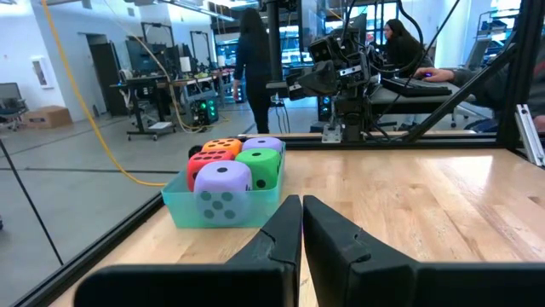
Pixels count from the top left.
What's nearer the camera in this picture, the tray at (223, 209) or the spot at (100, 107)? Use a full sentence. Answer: In the comparison between the tray at (223, 209) and the spot at (100, 107), the closer to the camera is the tray at (223, 209).
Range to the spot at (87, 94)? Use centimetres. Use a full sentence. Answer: From the lens, the spot at (87, 94) is about 532.7 cm away.
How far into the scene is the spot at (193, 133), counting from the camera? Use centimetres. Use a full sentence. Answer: Along the camera's viewing axis, the spot at (193, 133) is 435.1 cm out.
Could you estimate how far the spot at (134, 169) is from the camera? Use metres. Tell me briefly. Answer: The spot at (134, 169) is at a depth of 3.021 m.
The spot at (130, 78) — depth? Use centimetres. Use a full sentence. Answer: The distance between the lens and the spot at (130, 78) is 416.7 cm.
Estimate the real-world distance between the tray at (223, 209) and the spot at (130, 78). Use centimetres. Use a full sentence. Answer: In the real scene, the tray at (223, 209) and the spot at (130, 78) are separated by 449.8 cm, point to point.
